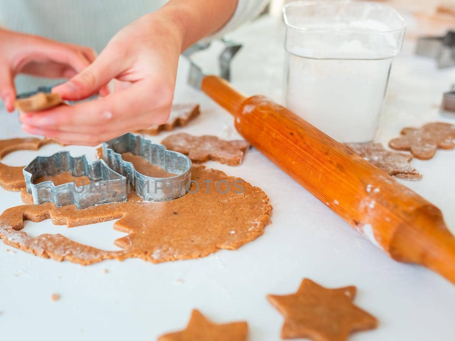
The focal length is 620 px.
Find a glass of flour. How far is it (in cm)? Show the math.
Pixel: (340, 63)
Edges: (338, 141), (342, 1)
Size in the image = √((342 − 338)² + (141 − 1)²) = 140 px
Real size ≈ 12.0 cm
Distance from the camera = focal length × real size / size in the image = 620 × 12.0 / 140 = 53.1 cm
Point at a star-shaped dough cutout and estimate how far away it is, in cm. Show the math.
Pixel: (321, 315)
Edges: (267, 298), (375, 326)
Size in the image = √((375 − 267)² + (326 − 298)²) = 112 px
Real size ≈ 6.5 cm
Distance from the camera = focal length × real size / size in the image = 620 × 6.5 / 112 = 36.0 cm
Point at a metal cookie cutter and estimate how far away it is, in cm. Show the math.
Pixel: (69, 191)
Edges: (23, 173), (125, 187)
Size in the image = √((125 − 23)² + (187 − 173)²) = 103 px
Real size ≈ 7.7 cm
Distance from the camera = focal length × real size / size in the image = 620 × 7.7 / 103 = 46.3 cm
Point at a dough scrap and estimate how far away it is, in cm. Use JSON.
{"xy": [145, 222], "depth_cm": 43.8}
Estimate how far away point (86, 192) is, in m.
0.450
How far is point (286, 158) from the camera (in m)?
0.482
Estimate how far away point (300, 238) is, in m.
0.426
